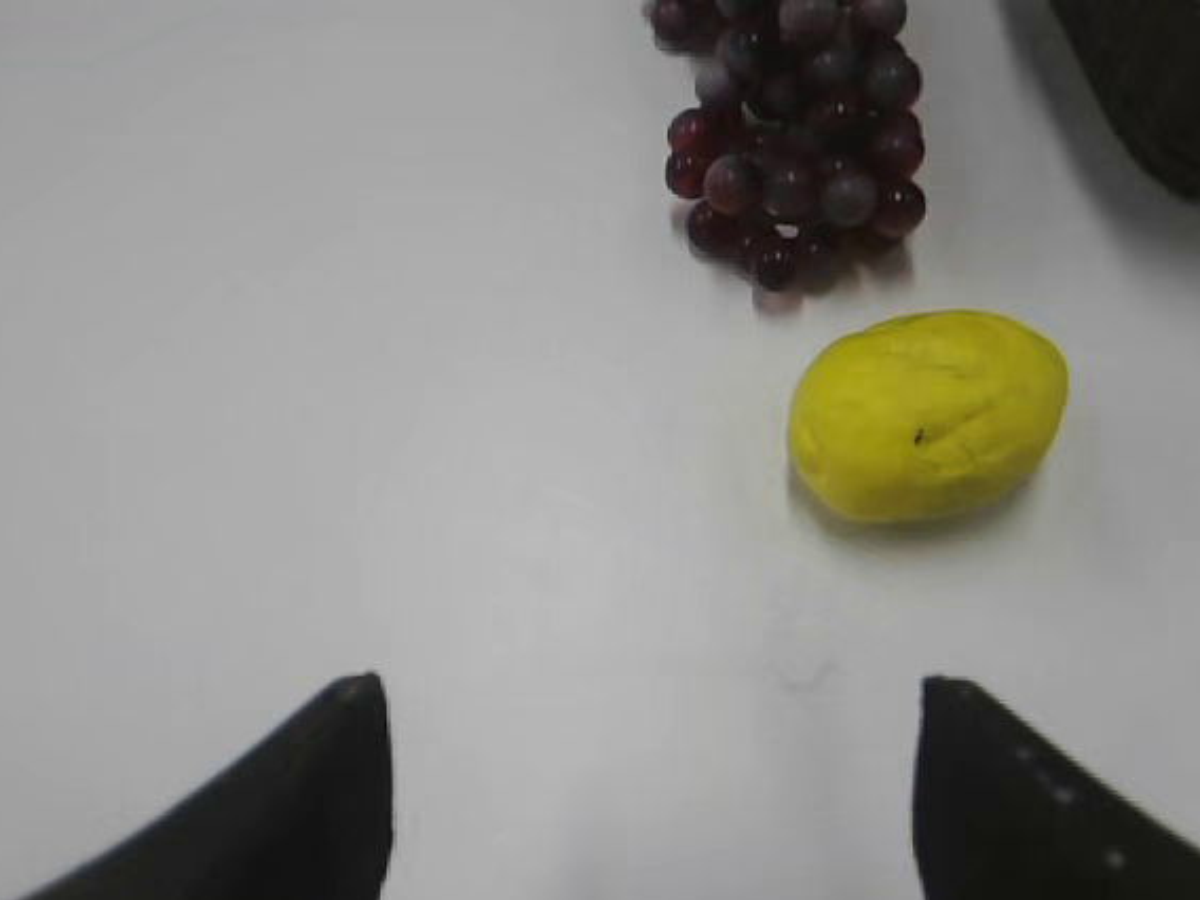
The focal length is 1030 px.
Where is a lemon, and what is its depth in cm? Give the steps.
Location: (926, 413)
Opposite edges: (788, 434), (1065, 399)
Span in pixels = sqrt((1065 - 788)^2 + (434 - 399)^2) = 279 px
Actual span ≈ 7.9 cm
Distance from the camera = focal length * actual span / span in pixels = 1030 * 7.9 / 279 = 29.2 cm
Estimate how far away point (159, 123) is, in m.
0.42
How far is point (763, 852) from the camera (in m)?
0.31
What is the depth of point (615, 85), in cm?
41.4
